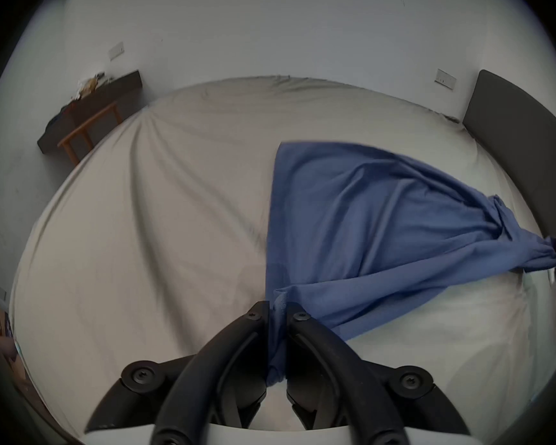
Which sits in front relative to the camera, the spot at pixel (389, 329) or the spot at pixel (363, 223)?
spot at pixel (389, 329)
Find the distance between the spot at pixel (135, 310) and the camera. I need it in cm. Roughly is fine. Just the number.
15
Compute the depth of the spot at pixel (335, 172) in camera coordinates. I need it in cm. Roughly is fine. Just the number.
26
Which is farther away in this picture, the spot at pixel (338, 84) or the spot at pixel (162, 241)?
spot at pixel (338, 84)
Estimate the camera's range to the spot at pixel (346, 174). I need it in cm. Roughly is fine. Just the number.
25
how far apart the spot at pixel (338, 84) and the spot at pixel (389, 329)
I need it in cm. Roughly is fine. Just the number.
108
